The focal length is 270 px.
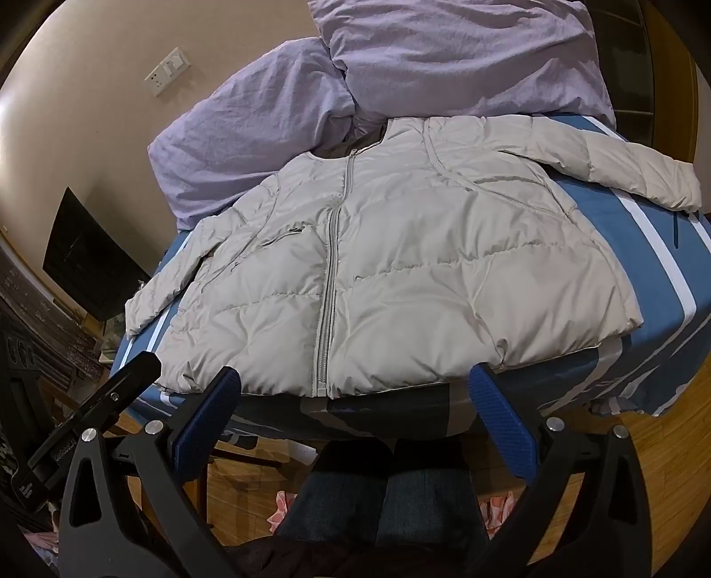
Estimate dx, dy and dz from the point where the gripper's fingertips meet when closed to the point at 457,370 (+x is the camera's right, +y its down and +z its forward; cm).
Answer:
(6.7, 1.7, 3.7)

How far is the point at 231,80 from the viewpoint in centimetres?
46.7

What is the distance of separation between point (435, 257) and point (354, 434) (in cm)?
19.9

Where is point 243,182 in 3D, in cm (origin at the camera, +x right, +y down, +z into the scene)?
(-27.6, -26.5, 60.4)

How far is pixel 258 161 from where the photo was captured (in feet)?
1.87

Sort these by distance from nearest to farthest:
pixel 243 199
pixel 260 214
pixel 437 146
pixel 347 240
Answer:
pixel 347 240 < pixel 437 146 < pixel 260 214 < pixel 243 199

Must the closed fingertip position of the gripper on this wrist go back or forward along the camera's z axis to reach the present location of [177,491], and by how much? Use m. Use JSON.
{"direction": "back", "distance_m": 0.087}

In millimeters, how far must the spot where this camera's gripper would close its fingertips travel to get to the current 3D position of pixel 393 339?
67

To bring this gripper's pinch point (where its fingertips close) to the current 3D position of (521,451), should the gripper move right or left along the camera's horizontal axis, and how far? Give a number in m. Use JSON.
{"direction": "right", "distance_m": 0.049}

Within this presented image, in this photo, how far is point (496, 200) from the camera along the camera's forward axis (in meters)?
0.23

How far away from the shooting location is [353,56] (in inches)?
16.17

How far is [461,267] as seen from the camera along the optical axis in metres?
0.22

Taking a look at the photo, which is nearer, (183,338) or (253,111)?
(183,338)

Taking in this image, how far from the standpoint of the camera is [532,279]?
0.571ft

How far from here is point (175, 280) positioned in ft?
1.53

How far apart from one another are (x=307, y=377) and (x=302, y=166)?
46.4 centimetres

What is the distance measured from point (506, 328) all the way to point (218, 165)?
2.272ft

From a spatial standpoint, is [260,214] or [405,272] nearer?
[405,272]

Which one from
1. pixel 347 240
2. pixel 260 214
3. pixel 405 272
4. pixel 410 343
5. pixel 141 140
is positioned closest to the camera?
pixel 410 343

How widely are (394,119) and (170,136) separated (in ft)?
2.00

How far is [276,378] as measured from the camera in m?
0.21

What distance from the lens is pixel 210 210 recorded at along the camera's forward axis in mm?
642

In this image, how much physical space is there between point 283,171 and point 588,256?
58.0 centimetres

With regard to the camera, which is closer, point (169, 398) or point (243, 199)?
point (169, 398)

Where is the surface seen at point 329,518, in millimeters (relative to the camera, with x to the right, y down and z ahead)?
(-38, 345, 306)

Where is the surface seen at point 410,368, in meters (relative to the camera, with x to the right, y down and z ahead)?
(0.037, 0.053, 0.176)

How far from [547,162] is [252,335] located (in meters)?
0.41
